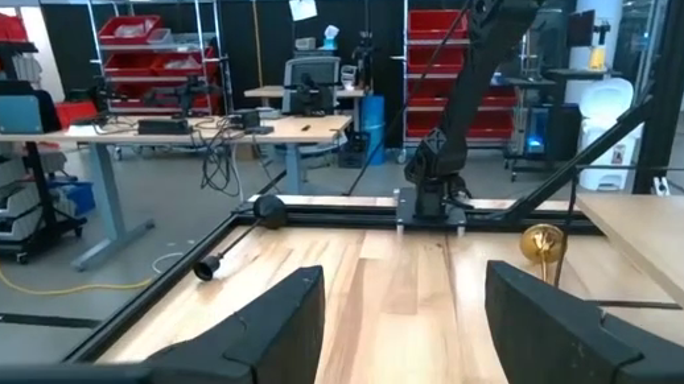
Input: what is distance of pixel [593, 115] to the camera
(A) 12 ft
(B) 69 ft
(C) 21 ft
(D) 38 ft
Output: A
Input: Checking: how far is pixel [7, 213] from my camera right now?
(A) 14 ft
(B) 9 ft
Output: B
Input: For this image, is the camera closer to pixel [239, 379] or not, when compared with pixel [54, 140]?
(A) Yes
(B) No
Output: A
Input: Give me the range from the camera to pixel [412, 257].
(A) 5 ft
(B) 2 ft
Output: B
